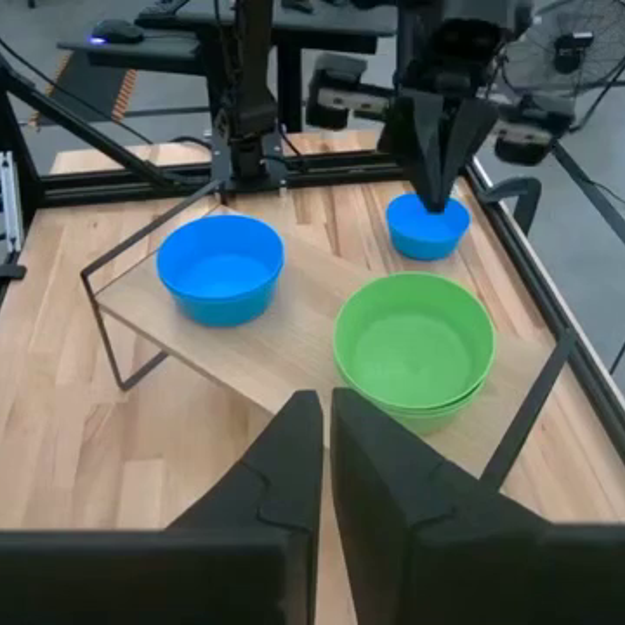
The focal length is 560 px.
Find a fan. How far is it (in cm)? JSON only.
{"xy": [568, 58], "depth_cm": 257.5}
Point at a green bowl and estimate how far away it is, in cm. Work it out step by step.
Pixel: (414, 328)
Endpoints: (334, 342), (493, 342)
Apparent size = 493 - 334 = 159 px
Physical size ~ 12.4 cm
Depth = focal length * physical size / apparent size = 560 * 12.4 / 159 = 43.7 cm
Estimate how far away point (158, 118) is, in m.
2.962
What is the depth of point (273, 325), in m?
0.535
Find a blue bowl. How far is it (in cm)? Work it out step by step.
Pixel: (221, 254)
Endpoints: (158, 270), (280, 270)
Apparent size = 280 - 158 = 122 px
Physical size ~ 11.6 cm
Depth = focal length * physical size / apparent size = 560 * 11.6 / 122 = 53.2 cm
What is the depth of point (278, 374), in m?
0.495
